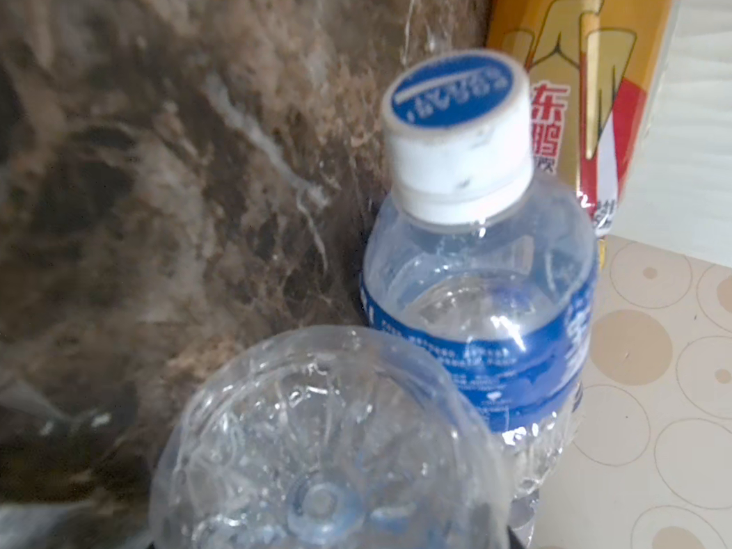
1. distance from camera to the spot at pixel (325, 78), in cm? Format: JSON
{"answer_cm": 10.8}
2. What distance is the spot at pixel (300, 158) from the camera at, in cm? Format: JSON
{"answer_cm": 10.8}
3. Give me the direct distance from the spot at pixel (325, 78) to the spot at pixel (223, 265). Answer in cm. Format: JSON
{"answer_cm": 4.8}
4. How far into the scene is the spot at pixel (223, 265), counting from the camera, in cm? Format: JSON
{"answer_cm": 9.5}
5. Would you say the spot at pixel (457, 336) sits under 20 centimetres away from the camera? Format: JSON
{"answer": true}
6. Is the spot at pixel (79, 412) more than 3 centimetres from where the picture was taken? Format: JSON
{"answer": true}
